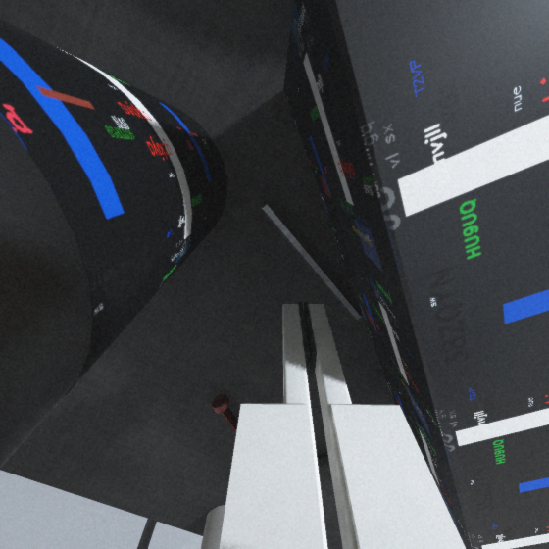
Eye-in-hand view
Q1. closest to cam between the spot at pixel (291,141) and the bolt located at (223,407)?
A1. The spot at pixel (291,141).

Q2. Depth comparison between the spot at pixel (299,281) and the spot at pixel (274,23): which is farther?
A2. The spot at pixel (299,281).

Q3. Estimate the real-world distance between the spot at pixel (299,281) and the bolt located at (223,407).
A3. 4 in.

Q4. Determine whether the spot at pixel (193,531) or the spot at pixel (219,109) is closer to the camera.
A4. The spot at pixel (219,109).

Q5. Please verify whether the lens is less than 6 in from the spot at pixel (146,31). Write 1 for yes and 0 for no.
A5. 1

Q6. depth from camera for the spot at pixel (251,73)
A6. 4 in.

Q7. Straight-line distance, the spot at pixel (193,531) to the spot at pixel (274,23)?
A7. 15 in.

